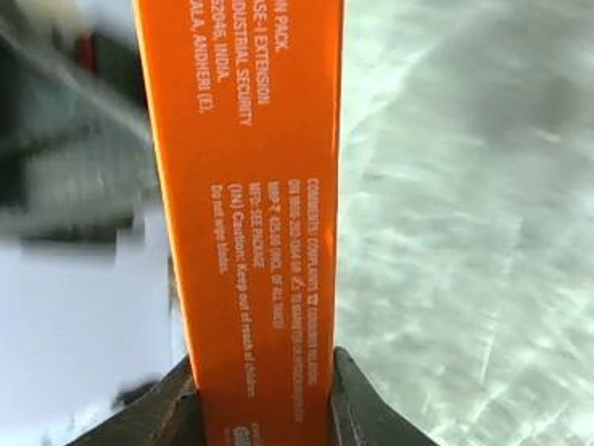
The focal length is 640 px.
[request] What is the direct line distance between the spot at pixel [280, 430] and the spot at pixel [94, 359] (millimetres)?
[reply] 782 mm
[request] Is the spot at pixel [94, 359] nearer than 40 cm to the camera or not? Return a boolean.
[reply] False
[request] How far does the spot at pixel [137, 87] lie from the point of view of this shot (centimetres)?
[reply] 28.9 cm
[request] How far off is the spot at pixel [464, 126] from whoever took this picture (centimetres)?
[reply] 35.1 cm
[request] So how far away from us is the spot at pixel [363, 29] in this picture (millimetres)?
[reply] 420 mm
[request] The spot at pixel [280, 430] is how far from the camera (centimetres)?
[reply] 11.7 cm
